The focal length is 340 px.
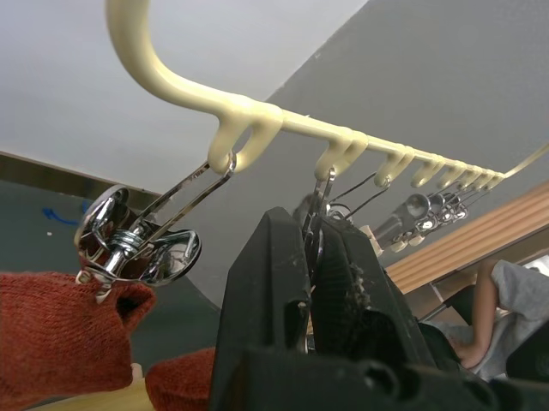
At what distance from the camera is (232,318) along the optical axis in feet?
0.212

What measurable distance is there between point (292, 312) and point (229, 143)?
0.145 feet

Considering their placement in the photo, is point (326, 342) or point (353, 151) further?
point (353, 151)

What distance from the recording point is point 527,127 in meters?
0.543

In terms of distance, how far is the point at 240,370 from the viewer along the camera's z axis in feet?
0.167

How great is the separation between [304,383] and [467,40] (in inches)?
26.42

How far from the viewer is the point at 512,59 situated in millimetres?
527

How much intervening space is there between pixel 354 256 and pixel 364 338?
0.018 metres

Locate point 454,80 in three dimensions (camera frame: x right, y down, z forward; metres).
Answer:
(0.308, -0.214, 0.578)

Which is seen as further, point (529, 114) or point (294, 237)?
point (529, 114)

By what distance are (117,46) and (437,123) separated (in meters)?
0.628

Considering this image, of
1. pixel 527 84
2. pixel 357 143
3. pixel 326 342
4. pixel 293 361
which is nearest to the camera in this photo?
pixel 293 361

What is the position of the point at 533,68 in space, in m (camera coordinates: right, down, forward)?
(0.399, -0.212, 0.517)

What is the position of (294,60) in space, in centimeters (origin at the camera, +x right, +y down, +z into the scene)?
(4.5, -34.8, 80.9)

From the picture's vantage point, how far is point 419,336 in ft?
0.208

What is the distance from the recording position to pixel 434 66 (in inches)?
23.24

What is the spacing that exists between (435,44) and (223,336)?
2.208 feet

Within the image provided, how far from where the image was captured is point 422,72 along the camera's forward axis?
1.982ft

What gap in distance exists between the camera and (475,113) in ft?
1.876

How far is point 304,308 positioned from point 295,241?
0.017 m

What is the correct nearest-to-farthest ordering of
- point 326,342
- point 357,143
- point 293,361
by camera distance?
point 293,361 < point 326,342 < point 357,143

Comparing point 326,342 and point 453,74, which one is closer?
point 326,342

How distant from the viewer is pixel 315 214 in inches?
3.65
